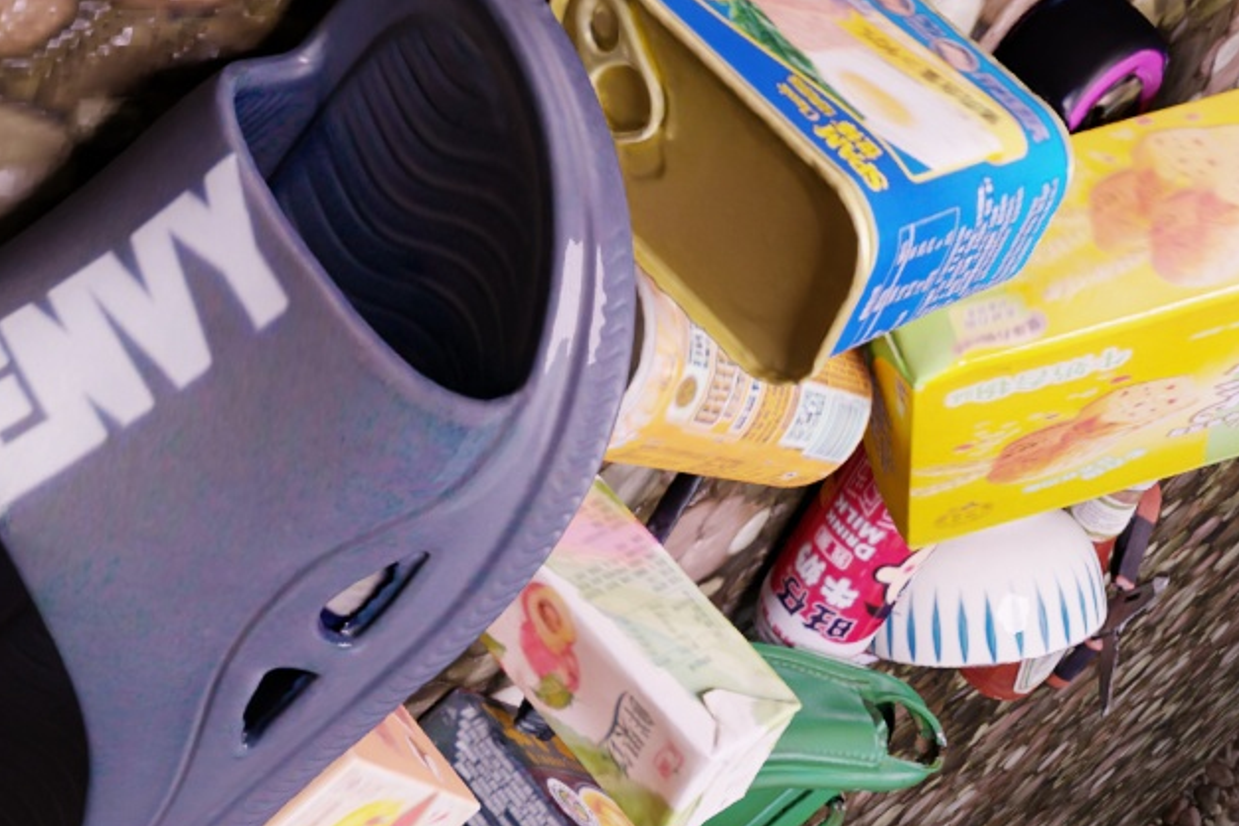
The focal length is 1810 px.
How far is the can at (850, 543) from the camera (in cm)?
74.8
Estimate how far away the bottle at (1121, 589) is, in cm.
102.3
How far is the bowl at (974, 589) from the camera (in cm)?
82.2
